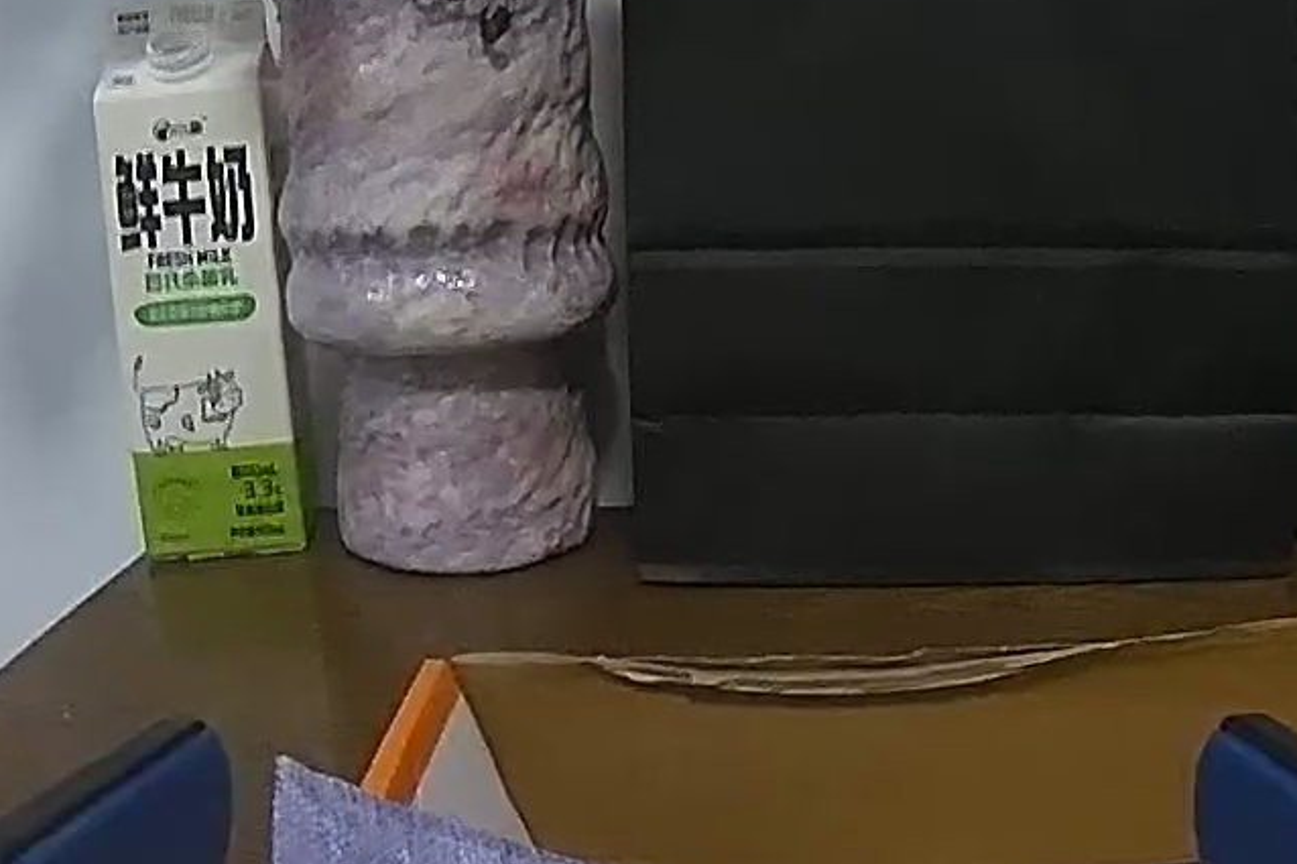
If I poke the cardboard box at x=993, y=816 on its left side, will it slide toward the centre of the photo? No.
One statement says the cardboard box at x=993, y=816 is right of the image centre; another says it is left. Which should be accepted, the second or the first? The first.
